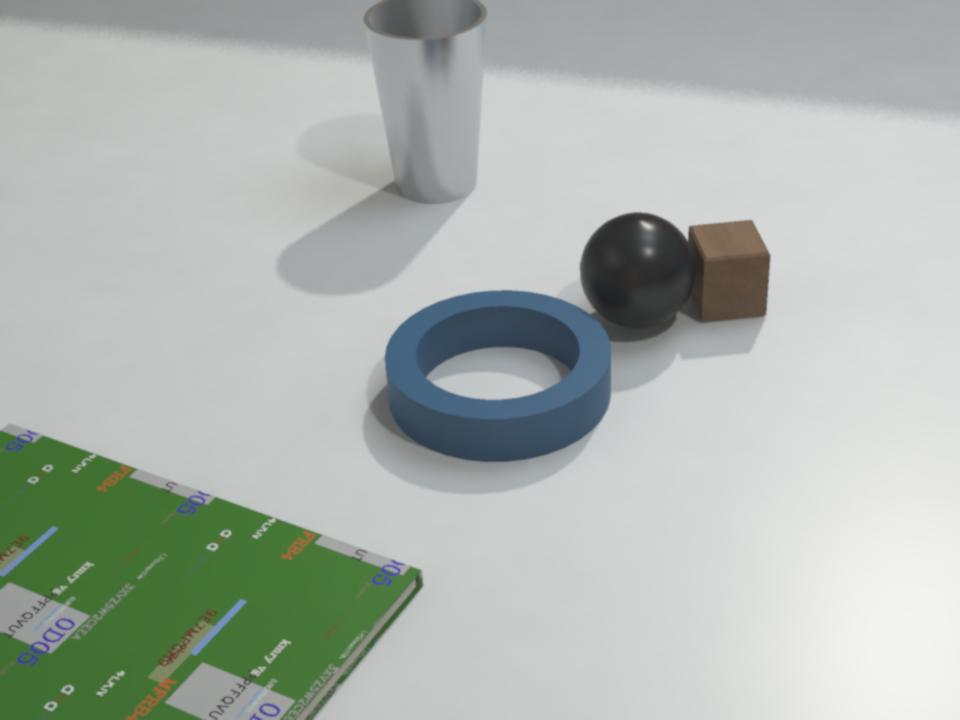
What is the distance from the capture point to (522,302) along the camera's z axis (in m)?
0.765

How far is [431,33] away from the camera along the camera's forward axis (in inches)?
35.18

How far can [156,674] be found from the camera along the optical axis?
59.2 cm

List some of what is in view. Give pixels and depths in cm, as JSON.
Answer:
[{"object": "block", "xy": [729, 270], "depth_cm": 77.0}]

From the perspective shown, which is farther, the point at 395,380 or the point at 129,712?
the point at 395,380

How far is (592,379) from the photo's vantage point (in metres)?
0.710

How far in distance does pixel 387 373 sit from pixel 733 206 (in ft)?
0.848

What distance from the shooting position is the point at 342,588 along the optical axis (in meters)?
0.626

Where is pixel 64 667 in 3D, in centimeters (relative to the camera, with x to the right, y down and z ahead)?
(-15.7, 11.6, 59.7)

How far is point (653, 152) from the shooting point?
93.7 cm

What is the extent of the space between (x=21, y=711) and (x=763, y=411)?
0.347 metres

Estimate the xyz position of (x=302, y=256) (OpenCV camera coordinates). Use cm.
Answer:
(-9.6, -5.6, 85.6)

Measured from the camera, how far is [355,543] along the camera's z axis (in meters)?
0.663

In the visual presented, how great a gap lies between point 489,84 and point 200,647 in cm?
52.2

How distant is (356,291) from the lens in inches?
32.48

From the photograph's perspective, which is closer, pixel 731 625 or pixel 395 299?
pixel 731 625

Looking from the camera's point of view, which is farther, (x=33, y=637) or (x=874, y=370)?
(x=874, y=370)

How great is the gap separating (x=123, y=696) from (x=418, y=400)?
191 millimetres
